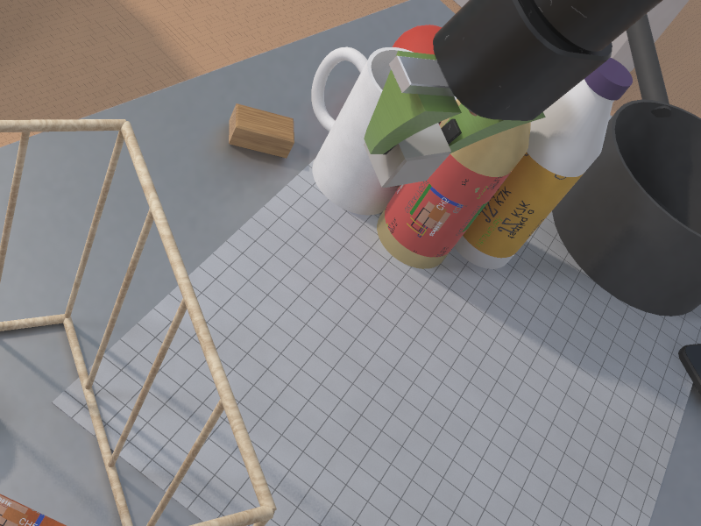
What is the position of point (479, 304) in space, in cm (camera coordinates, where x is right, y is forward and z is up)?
(10.0, 69.9, -3.2)

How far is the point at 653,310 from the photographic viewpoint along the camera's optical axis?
77.3 cm

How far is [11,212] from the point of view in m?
0.446

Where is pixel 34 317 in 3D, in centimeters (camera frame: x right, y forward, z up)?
(-18.7, 53.5, -3.2)

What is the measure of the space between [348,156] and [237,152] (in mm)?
89

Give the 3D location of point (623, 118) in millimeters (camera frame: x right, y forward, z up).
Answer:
(242, 805, 128)

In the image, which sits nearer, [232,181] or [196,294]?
[196,294]

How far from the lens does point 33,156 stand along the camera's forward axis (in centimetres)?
61.6

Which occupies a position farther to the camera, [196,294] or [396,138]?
[196,294]

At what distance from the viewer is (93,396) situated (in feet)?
1.703

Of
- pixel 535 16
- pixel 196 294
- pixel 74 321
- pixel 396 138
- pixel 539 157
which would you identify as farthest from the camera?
pixel 539 157

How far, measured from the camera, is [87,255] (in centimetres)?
49.9

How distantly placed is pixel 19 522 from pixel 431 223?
35.0cm

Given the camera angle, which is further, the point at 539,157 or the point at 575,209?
the point at 575,209

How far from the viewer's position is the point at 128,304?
574mm

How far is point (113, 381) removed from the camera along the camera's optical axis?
1.756 ft

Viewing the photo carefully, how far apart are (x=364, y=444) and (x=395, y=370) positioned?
0.221ft

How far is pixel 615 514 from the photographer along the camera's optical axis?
2.052 ft

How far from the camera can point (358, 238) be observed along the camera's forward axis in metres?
0.691

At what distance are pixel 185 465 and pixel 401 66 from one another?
0.647 feet

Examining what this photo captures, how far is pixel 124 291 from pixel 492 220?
33.0 cm

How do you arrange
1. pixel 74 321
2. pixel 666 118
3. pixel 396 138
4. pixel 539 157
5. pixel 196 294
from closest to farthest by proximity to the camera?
pixel 396 138
pixel 74 321
pixel 196 294
pixel 539 157
pixel 666 118

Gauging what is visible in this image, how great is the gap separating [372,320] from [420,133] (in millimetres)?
261
